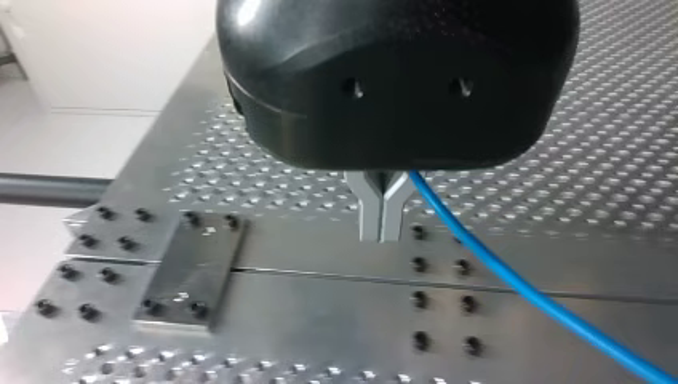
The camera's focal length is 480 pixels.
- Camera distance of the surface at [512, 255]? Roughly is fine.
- 34 cm
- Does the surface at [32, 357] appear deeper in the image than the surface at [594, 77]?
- No
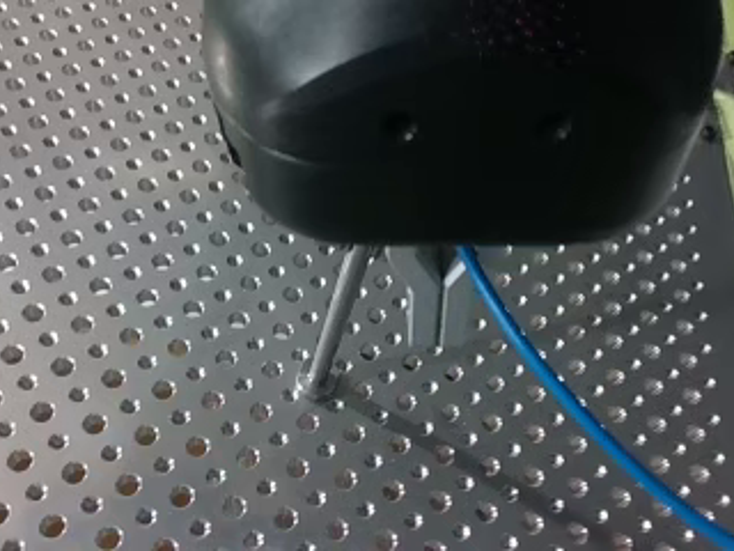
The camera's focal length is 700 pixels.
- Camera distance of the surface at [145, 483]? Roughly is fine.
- 27 cm
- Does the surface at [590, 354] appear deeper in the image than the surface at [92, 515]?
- Yes
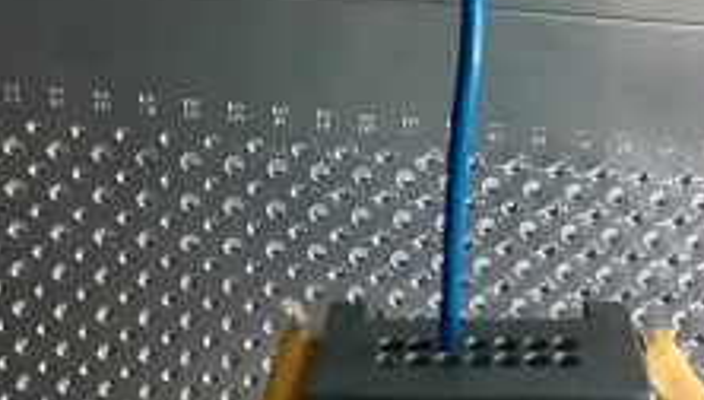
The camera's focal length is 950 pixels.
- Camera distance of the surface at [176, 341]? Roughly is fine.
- 48 cm
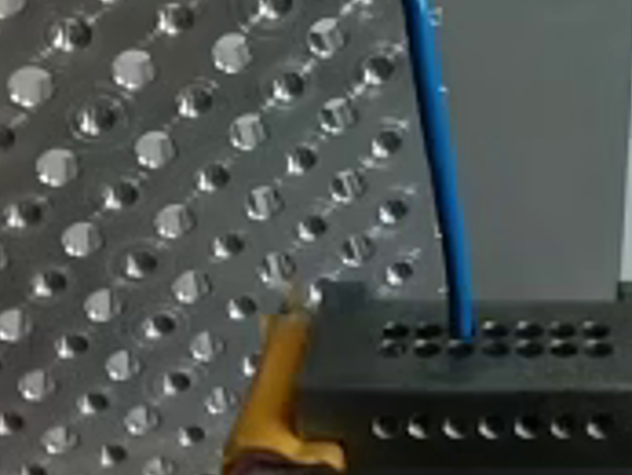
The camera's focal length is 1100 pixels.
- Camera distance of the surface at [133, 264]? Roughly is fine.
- 26 cm
